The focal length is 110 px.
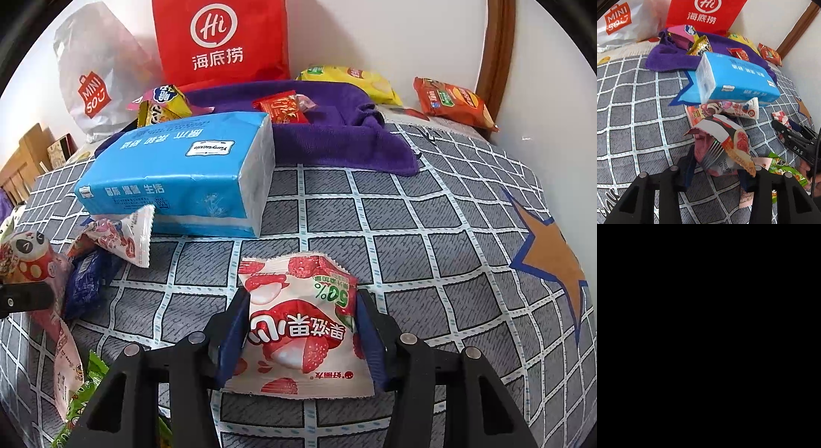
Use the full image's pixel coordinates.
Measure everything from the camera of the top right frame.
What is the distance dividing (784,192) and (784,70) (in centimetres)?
78.5

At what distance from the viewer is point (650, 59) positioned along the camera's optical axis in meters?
0.164

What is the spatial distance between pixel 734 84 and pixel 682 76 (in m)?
0.104

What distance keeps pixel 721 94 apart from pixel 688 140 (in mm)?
77

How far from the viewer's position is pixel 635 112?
131 millimetres

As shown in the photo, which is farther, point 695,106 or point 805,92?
point 805,92

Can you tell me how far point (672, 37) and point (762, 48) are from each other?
1.629ft

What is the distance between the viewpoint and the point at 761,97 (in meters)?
0.180

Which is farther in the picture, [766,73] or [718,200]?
[766,73]

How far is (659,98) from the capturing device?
0.509ft

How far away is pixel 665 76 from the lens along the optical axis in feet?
0.594

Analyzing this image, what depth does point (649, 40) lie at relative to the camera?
9.85 inches

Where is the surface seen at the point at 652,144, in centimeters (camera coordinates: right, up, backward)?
(-7.2, -3.9, -11.7)

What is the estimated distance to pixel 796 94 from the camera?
1.287 feet

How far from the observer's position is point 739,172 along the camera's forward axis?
7.4 cm

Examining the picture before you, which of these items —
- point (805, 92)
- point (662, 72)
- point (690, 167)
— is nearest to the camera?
point (690, 167)

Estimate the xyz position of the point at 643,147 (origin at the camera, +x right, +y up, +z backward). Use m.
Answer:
(-0.083, -0.042, -0.111)

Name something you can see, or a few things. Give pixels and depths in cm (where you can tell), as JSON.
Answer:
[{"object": "panda snack bag", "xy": [726, 138], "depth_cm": 7.1}, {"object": "checked blanket", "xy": [621, 112]}]
